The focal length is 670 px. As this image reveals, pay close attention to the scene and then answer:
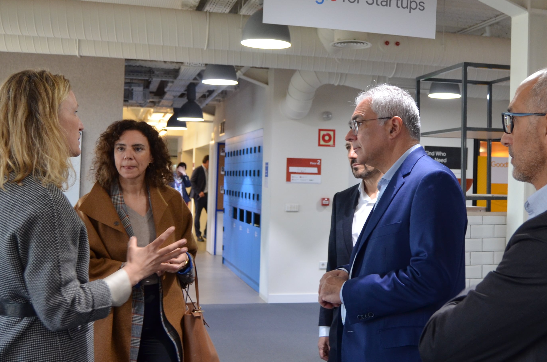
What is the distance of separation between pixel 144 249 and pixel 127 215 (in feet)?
2.69

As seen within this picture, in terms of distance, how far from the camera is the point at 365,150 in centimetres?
210

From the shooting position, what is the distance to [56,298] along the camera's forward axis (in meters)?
1.70

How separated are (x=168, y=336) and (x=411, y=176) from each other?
4.45 ft

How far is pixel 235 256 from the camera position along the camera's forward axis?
1140cm

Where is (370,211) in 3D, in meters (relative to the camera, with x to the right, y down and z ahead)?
(0.29, 0.09, 1.97)

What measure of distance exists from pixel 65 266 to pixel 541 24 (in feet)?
12.2

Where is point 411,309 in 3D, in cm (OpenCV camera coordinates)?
(37, 34, 177)

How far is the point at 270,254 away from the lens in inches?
347

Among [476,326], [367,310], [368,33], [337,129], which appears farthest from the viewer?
[337,129]

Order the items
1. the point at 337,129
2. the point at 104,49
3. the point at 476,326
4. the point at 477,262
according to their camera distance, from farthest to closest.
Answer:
the point at 337,129, the point at 104,49, the point at 477,262, the point at 476,326

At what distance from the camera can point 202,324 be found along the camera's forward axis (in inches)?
116

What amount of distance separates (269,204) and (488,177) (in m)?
3.87

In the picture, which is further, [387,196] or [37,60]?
[37,60]

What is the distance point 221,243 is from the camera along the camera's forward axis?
13856 mm

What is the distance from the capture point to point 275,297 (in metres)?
8.77

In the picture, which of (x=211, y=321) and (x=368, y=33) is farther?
(x=211, y=321)

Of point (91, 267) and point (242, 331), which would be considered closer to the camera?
point (91, 267)

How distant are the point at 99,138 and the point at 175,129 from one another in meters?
17.0

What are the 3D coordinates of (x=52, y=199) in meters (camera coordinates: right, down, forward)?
(-0.54, 0.04, 1.74)

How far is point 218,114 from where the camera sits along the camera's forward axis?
45.9 feet

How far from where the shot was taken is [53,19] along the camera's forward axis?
5.97 meters

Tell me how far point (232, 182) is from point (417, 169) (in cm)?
1010
